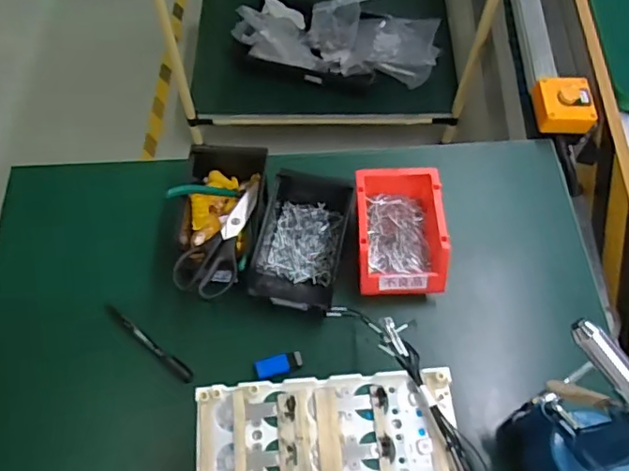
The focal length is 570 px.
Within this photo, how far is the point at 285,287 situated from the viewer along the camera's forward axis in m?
0.759

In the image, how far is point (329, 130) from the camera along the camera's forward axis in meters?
1.881

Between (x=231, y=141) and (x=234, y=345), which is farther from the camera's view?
(x=231, y=141)

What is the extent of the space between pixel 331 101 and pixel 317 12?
0.271 meters

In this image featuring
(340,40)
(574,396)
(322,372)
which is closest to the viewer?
(574,396)

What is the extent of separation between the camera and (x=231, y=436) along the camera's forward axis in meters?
0.515

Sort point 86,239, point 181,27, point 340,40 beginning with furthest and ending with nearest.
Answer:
point 181,27, point 340,40, point 86,239

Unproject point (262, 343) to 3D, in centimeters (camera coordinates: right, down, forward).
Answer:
(-6.9, 14.1, 73.9)

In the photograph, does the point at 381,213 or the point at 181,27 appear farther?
the point at 181,27

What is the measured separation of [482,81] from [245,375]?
1.267 m

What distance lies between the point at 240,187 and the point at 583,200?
0.566 m

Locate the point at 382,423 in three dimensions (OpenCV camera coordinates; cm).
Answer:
(6.2, 17.3, 51.9)

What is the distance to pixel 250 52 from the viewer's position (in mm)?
1844

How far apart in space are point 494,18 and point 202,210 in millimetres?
1086

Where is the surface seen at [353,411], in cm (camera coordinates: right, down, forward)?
(3.6, 16.5, 52.9)

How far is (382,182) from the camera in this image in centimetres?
78.5

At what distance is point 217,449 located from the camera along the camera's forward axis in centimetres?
50.9

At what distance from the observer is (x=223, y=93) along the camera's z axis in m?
1.859

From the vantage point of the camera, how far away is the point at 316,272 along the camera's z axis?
75.4 centimetres

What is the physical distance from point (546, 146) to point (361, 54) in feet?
3.576

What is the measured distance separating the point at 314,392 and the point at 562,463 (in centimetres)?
24.8

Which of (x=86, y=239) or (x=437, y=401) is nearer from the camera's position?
(x=437, y=401)

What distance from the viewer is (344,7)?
1764mm
